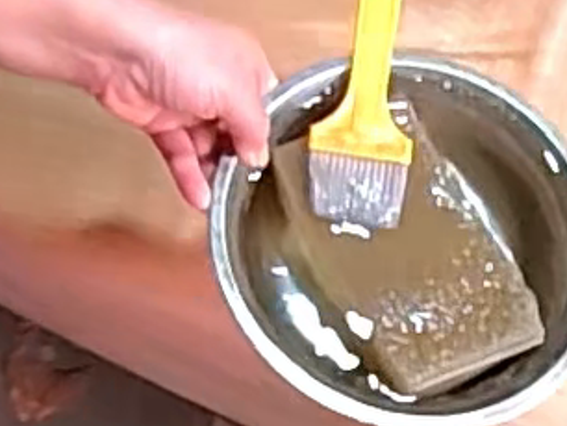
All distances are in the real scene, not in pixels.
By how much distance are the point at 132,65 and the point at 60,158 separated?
0.838ft

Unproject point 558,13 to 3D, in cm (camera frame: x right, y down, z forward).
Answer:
(18.1, -13.2, 76.5)

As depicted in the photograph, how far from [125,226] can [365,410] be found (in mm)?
264

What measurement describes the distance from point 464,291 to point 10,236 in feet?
1.13

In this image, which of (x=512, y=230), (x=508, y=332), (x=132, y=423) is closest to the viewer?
(x=508, y=332)

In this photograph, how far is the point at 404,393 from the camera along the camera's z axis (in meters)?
0.52

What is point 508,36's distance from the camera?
0.76m

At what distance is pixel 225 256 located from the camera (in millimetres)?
525

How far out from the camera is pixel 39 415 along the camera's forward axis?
1378mm

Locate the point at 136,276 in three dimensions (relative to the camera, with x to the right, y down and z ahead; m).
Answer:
(-0.097, 0.042, 0.727)

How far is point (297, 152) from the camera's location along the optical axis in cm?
55.8

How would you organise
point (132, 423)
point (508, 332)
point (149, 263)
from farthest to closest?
point (132, 423), point (149, 263), point (508, 332)

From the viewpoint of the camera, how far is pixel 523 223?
58.8 centimetres

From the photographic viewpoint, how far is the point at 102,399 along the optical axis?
1.39 metres

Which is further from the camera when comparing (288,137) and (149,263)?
(149,263)

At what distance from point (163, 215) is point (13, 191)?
10.1cm

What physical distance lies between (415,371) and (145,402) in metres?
0.92

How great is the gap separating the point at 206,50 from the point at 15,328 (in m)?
0.96

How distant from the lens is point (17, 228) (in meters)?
0.73

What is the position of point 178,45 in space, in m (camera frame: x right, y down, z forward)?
(-0.046, -0.074, 0.492)

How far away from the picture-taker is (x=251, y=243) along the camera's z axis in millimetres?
573

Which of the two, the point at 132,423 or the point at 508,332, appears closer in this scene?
the point at 508,332

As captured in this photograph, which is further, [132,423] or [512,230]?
[132,423]
